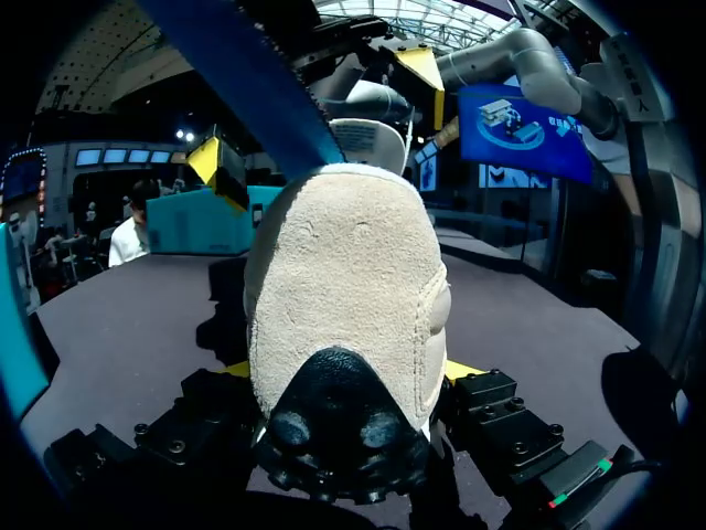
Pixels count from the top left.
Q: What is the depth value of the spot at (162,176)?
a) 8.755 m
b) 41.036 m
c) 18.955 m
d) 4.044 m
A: d
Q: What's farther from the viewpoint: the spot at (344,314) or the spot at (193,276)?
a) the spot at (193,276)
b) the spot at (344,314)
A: a
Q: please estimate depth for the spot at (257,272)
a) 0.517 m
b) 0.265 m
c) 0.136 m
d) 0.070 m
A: d
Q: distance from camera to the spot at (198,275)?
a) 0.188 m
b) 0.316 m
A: b
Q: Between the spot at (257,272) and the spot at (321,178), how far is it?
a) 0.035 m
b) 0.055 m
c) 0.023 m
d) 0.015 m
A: a
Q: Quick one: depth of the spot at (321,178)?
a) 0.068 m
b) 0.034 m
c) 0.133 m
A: a
